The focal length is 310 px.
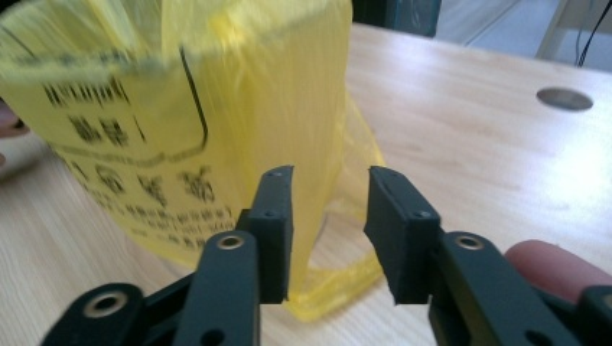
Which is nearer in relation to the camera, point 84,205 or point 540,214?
point 540,214

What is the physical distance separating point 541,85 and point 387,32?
24.0 centimetres

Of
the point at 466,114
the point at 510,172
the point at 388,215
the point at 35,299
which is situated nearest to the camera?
the point at 388,215

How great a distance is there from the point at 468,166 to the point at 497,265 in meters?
0.237

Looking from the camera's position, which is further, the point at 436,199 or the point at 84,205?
the point at 84,205

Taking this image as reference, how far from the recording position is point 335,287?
0.203 meters

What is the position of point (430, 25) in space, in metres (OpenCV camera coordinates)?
(0.728, -0.856, 1.807)

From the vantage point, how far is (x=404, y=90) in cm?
37.2

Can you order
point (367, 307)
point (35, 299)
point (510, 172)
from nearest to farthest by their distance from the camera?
point (367, 307), point (35, 299), point (510, 172)

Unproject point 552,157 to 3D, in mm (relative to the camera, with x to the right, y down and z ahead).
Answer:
(216, -13, 272)

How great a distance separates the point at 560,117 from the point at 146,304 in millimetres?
390

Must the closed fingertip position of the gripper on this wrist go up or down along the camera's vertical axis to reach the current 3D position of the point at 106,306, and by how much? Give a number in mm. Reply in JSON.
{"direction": "down", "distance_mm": 17}

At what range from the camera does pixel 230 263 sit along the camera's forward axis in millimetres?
62

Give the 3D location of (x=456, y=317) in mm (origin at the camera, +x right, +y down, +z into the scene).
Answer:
(32, 31, 67)

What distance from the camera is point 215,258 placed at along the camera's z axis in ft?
0.208

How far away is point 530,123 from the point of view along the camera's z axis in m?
0.309

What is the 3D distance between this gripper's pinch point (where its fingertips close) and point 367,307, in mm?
115

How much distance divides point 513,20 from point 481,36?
365 millimetres

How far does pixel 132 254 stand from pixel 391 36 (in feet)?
1.512

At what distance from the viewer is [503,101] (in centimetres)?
33.9

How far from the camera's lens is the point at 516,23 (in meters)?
2.086

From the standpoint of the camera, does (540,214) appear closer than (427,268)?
No

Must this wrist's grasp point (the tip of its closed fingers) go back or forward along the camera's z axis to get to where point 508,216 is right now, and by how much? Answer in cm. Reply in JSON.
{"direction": "forward", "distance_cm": 11.9}

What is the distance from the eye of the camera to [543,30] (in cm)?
196.4

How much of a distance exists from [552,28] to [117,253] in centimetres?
169.6

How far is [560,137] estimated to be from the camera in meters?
0.290

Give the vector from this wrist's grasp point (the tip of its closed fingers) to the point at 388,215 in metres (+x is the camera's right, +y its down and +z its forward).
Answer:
(0.013, 0.005, -0.030)
